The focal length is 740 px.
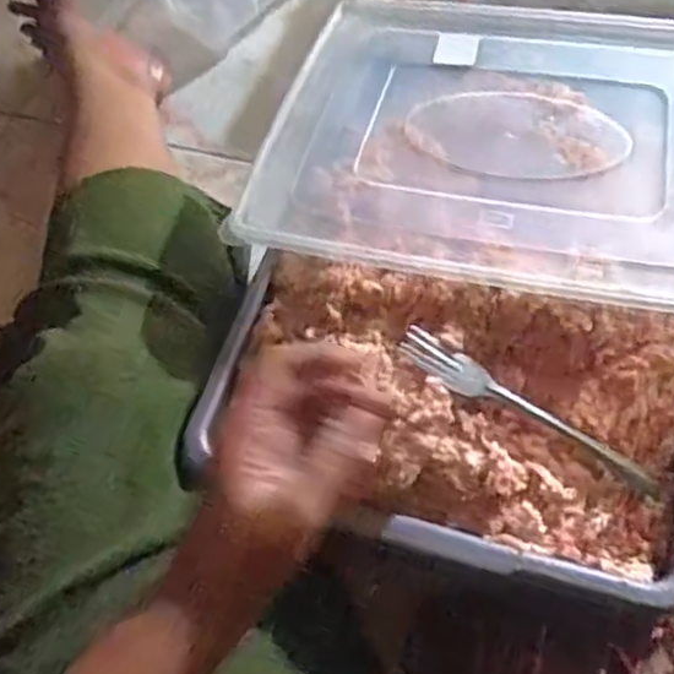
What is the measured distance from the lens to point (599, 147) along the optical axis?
20.06 inches

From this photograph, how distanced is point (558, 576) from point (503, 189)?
0.826 ft

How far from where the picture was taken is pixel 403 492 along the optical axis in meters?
0.426

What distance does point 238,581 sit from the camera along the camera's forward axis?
1.104ft

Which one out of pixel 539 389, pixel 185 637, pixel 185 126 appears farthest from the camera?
pixel 185 126

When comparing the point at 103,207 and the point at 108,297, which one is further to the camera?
the point at 103,207

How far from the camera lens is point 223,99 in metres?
0.783

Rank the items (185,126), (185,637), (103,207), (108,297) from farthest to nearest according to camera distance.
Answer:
(185,126)
(103,207)
(108,297)
(185,637)

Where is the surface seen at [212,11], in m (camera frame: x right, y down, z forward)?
(-0.139, -0.360, 0.790)

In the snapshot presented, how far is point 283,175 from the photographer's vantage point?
0.521m

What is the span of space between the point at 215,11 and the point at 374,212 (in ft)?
1.394

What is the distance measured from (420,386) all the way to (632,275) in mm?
151

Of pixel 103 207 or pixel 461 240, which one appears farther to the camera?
pixel 103 207

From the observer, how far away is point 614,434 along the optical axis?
1.473ft

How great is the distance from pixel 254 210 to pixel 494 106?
0.205m

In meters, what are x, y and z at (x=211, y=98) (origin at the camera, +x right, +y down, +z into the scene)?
(-0.135, -0.256, 0.780)

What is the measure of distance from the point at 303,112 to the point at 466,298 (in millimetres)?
209

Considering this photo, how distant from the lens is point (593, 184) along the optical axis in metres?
0.498

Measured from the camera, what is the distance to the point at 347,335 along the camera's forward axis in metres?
0.464

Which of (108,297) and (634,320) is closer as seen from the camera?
(634,320)

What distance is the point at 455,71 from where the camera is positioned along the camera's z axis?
573 millimetres

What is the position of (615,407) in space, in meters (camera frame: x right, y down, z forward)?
(0.173, 0.043, 0.455)

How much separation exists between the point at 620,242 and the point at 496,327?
10.1 centimetres
